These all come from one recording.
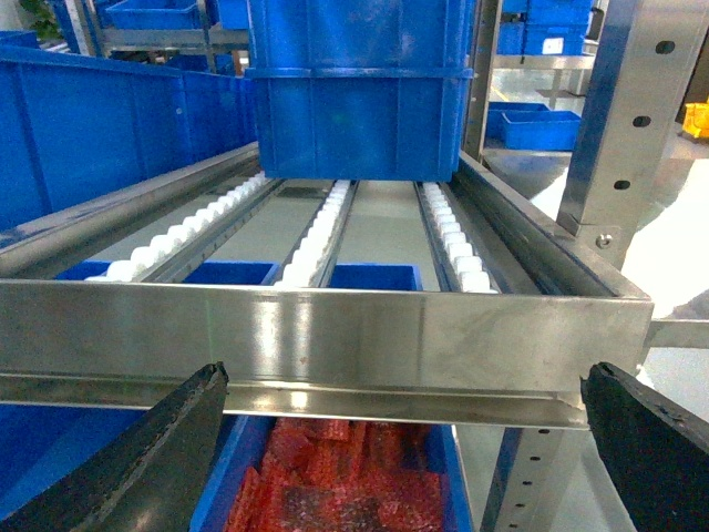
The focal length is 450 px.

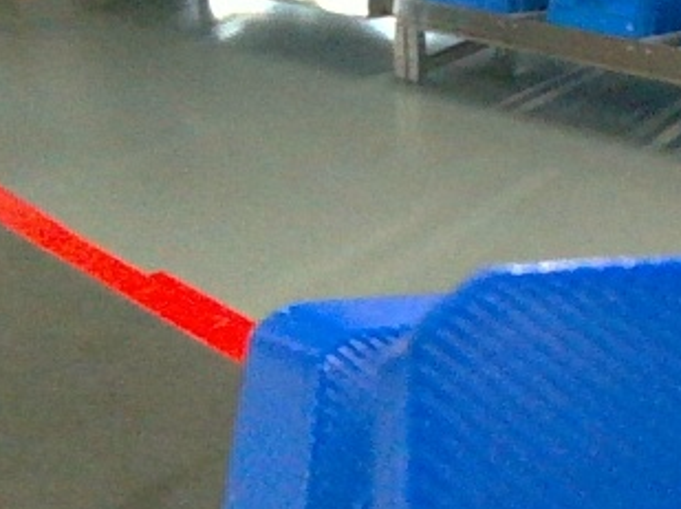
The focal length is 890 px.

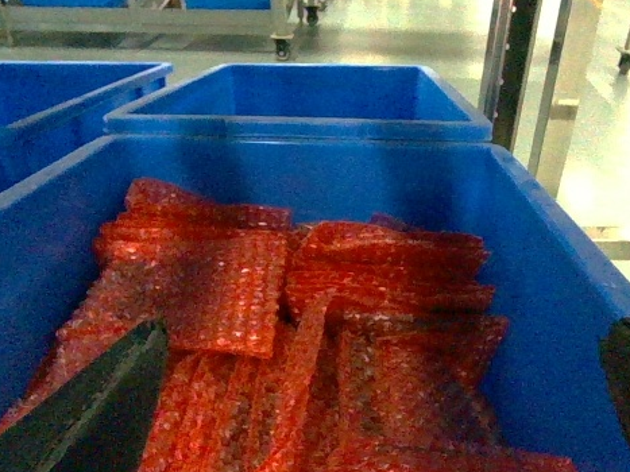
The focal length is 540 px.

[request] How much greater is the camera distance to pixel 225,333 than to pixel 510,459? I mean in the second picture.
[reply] 538mm.
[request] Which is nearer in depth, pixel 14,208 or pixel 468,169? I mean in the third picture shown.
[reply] Pixel 14,208.
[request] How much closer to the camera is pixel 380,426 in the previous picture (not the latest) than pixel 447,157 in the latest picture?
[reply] 387mm.
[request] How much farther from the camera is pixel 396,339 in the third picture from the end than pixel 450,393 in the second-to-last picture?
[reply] 204mm.
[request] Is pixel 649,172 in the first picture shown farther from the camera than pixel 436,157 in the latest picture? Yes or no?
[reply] No.
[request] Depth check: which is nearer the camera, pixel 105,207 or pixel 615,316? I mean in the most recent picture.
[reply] Pixel 615,316.
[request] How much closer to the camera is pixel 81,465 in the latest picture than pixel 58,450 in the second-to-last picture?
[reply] 439mm.
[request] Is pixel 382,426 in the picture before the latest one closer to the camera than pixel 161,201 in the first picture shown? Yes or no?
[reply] Yes.
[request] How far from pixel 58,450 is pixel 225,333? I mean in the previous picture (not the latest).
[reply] 132mm.
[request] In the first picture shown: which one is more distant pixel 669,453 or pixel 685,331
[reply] Pixel 685,331.
